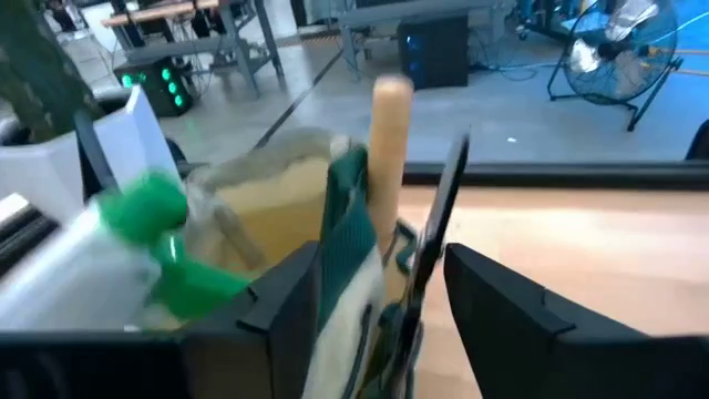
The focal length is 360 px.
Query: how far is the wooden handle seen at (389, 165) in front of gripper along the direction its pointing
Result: 0.067m
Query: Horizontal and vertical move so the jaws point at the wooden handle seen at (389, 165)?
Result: 0.006m to the right; 0.010m up
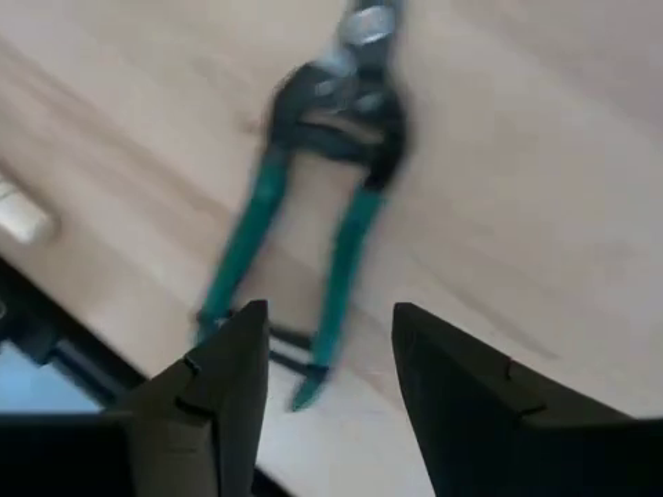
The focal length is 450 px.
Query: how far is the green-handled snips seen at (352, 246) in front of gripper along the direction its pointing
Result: 0.038m
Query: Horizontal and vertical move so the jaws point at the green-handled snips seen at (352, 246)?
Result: 0.008m to the right; 0.005m up
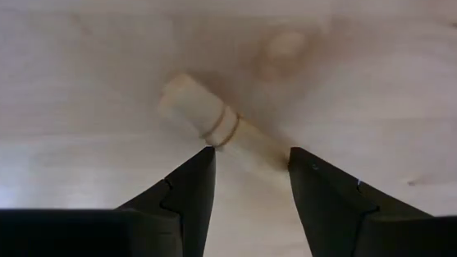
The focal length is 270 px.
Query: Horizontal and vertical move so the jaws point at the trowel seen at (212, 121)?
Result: 0.016m to the left; 0.014m up
